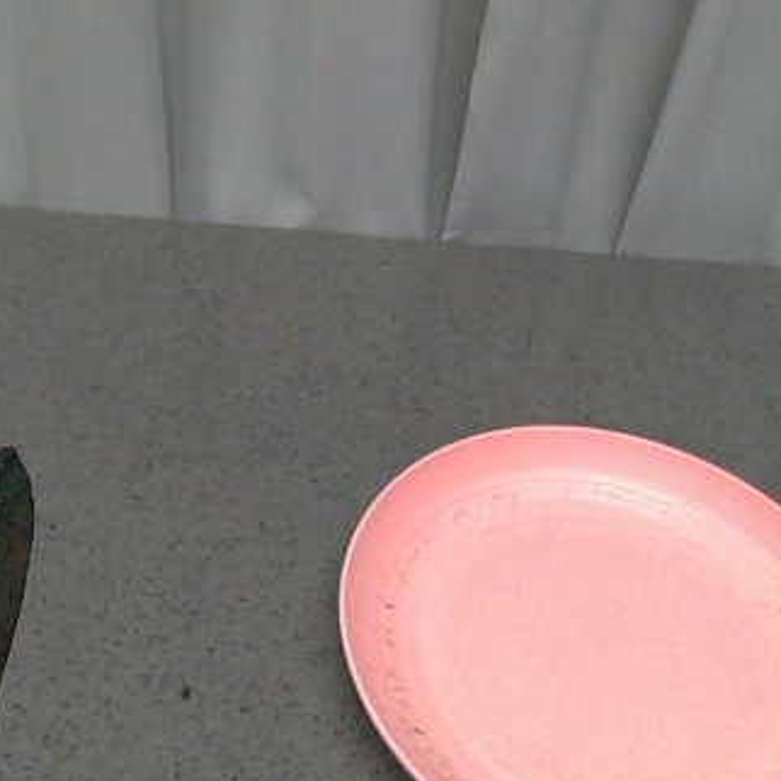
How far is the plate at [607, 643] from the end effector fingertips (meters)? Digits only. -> 0.355
